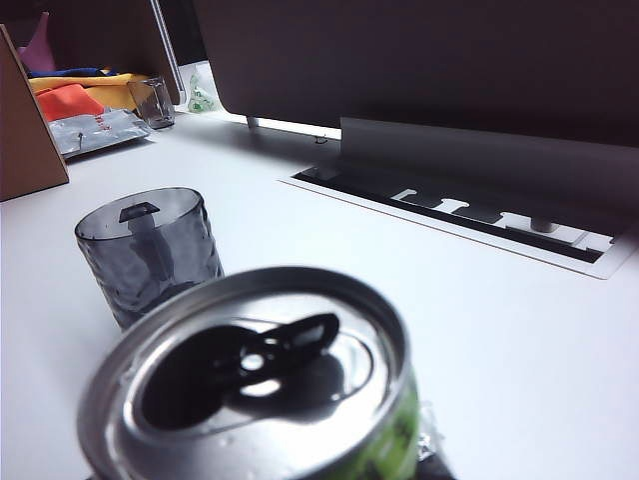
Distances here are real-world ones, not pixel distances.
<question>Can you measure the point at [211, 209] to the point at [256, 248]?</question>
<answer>My estimate is 13.8 centimeters.</answer>
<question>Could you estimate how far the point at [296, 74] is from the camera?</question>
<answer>About 70.4 centimeters.</answer>
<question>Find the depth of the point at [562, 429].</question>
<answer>21.4 centimeters, roughly.</answer>
